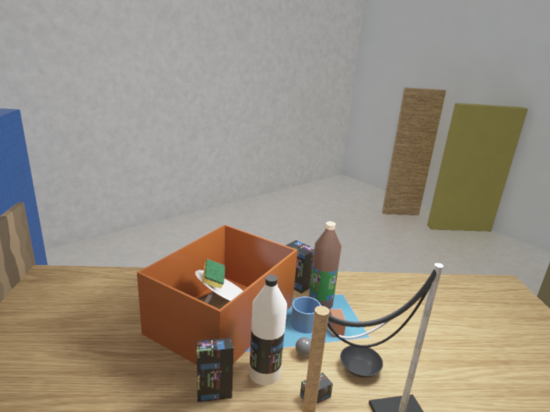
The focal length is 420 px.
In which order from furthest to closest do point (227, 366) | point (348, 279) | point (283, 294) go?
point (348, 279) > point (283, 294) > point (227, 366)

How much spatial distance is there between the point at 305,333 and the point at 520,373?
2.096ft

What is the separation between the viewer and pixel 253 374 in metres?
1.124

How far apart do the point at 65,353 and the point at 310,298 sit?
738 millimetres

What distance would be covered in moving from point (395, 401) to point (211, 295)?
2.008ft

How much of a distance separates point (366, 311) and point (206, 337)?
0.603m

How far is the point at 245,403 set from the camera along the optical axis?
1063 mm

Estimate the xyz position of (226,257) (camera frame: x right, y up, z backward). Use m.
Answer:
(-0.177, -0.192, -1.544)

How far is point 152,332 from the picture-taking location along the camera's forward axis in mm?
1240

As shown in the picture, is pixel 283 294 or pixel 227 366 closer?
pixel 227 366

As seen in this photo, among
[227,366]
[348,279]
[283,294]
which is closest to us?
[227,366]

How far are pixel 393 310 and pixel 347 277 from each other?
0.786 ft

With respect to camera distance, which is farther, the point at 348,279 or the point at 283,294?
the point at 348,279

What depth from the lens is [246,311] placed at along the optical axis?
3.837 feet

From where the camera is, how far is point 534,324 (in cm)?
143.6

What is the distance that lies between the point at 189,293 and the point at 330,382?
0.574 meters

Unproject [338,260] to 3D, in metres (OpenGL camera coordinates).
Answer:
(0.207, -0.179, -1.375)

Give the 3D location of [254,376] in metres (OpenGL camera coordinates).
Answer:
(-0.054, -0.459, -1.122)

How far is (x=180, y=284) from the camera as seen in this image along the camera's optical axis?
4.472 feet

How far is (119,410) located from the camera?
1.024 metres

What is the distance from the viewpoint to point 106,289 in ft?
4.831

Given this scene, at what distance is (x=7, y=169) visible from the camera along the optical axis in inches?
78.74
